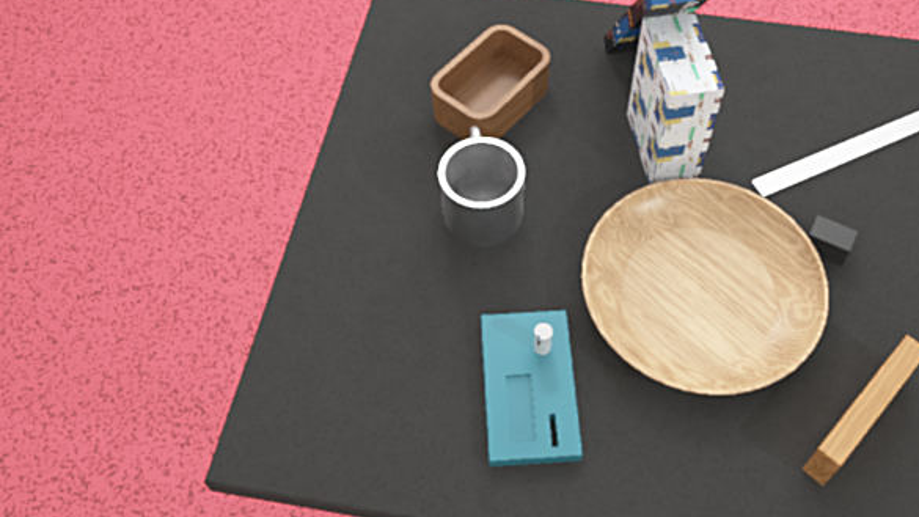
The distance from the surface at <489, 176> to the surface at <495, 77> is 14.0cm.
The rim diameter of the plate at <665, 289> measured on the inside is 22.3cm.
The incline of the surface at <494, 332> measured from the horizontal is 0 degrees.
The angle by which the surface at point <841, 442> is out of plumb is 90 degrees.
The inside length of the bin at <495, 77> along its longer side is 11.1cm.
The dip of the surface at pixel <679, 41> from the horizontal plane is 0 degrees.
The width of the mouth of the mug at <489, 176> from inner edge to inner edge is 7.2cm.
